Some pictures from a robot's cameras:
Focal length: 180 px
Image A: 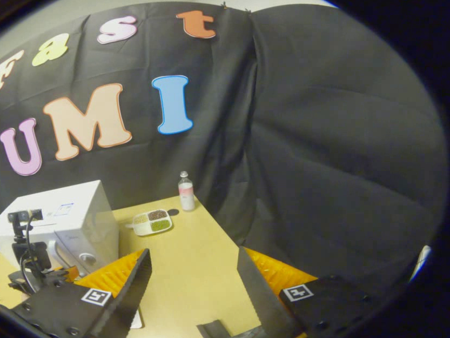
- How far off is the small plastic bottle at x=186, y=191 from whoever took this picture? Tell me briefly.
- 669mm or so.
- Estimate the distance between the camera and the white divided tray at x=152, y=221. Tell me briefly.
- Estimated at 610mm.
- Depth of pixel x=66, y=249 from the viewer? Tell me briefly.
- That's 229mm.
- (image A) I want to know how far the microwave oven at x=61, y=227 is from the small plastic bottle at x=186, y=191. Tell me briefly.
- 486mm
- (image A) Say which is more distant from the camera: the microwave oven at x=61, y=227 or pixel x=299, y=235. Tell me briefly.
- pixel x=299, y=235
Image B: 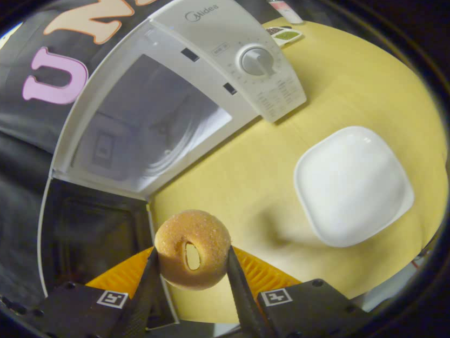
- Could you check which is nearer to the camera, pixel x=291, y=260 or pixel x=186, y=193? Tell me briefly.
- Closer: pixel x=291, y=260
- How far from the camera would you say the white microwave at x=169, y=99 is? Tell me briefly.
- I'd say 359mm.
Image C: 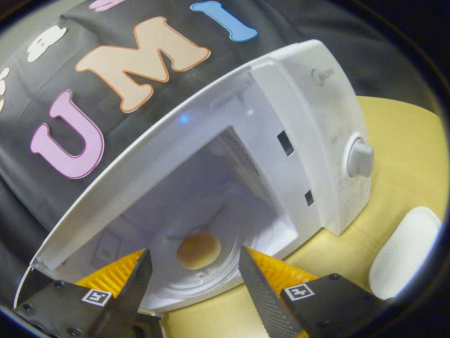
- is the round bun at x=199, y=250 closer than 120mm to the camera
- no
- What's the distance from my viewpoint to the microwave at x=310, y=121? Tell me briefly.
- I'd estimate 115mm.
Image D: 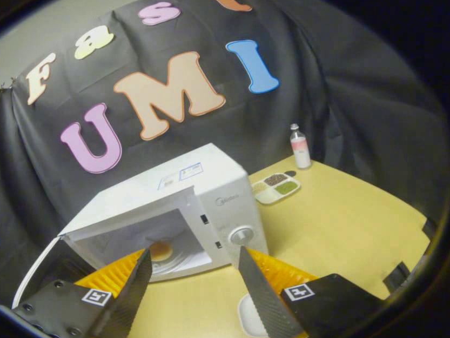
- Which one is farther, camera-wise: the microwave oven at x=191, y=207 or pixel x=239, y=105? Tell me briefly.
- Pixel x=239, y=105, I'd say.
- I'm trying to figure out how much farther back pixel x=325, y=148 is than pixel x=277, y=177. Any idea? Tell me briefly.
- 183mm behind.
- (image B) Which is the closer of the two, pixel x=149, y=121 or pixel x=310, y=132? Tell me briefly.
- Pixel x=310, y=132 is nearer the lens.
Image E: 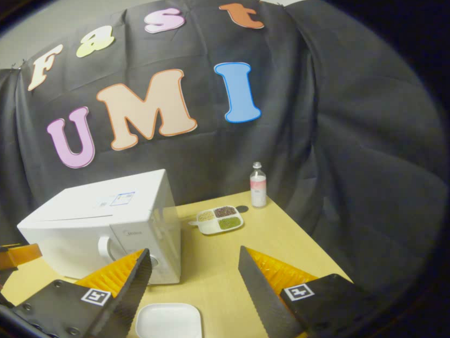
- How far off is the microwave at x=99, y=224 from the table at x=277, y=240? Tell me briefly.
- The distance is about 465mm.
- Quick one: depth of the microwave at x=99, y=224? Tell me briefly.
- Approximately 230mm.
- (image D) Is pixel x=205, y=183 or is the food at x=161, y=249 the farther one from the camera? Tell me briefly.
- The food at x=161, y=249.
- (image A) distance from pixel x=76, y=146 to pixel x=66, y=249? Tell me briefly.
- The distance is about 502mm.
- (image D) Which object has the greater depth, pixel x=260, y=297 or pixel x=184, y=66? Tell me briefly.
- That's pixel x=184, y=66.
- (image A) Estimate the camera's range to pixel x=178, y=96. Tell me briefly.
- The camera is 679mm from pixel x=178, y=96.
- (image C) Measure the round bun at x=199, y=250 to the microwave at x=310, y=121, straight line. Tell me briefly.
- I get 264mm.
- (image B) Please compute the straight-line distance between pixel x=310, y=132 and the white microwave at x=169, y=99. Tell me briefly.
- They're about 307mm apart.
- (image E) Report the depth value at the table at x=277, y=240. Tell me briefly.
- That's 458mm.
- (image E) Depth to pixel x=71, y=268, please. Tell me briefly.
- Maybe 229mm.
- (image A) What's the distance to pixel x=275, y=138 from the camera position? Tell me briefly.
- Somewhere near 783mm.
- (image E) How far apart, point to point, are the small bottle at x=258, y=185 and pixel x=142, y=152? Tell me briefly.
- It's about 473mm.
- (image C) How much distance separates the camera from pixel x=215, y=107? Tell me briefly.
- 110mm from the camera.
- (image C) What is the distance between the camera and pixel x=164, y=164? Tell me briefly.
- Estimated at 110mm.
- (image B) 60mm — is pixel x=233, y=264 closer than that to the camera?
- no
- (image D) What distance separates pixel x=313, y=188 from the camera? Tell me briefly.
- Around 520mm.
